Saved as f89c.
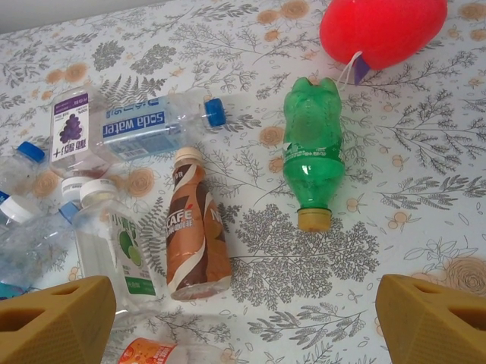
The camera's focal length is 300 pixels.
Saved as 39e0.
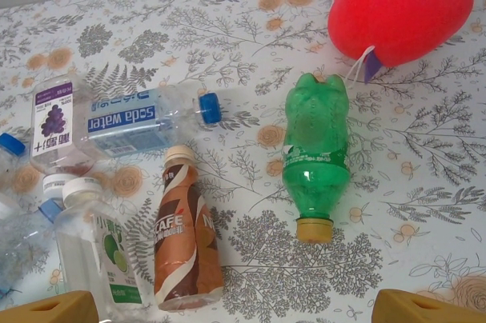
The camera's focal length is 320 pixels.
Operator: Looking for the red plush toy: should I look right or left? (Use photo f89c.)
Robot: right
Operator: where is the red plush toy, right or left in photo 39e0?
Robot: right
